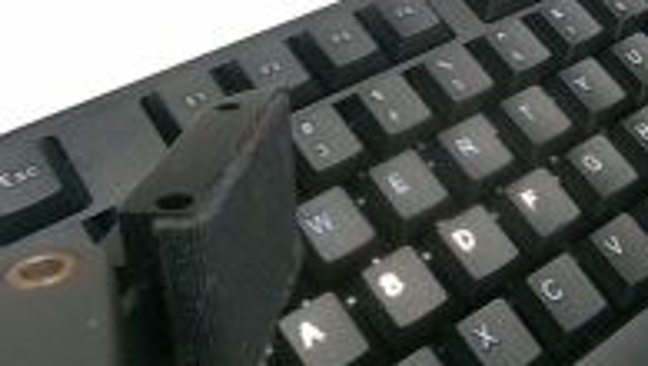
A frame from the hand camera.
Q: Between the surface at (603, 234) and the letter keys at (540, 121), what's the distance?
A: 31 millimetres or so.
Q: Tell me the distance from the viewpoint to the surface at (603, 234).
A: The surface at (603, 234) sits about 150 millimetres away.
Q: Measure the surface at (11, 78) to the surface at (237, 151), straight line.
A: 117 millimetres or so.
